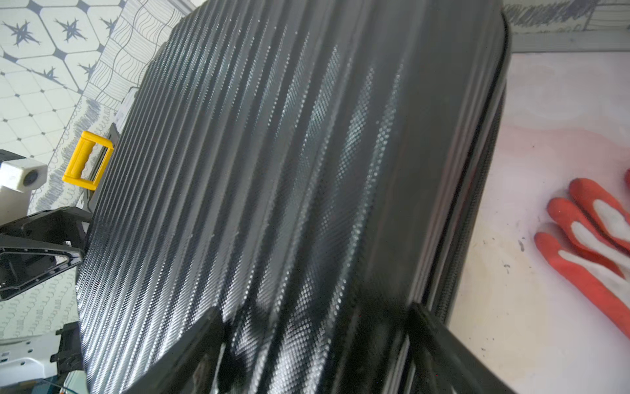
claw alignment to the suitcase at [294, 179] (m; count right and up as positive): [-0.01, 0.05]
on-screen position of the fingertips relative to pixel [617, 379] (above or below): above
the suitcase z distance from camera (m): 0.09
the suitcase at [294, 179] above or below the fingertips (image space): above
